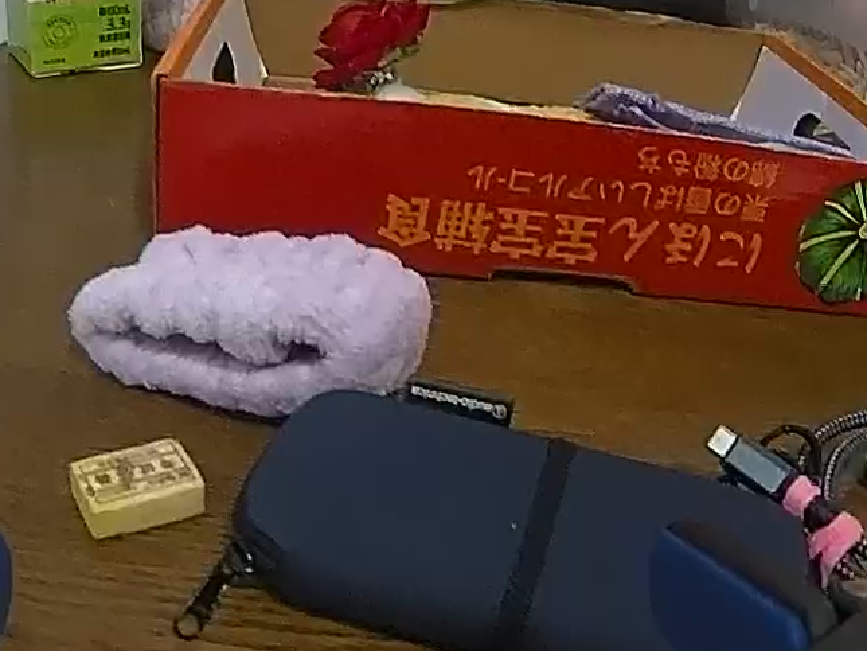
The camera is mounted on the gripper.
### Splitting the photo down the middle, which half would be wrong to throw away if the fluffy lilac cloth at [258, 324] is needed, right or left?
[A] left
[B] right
A

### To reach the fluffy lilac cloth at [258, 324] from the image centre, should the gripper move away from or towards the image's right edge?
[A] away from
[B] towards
A

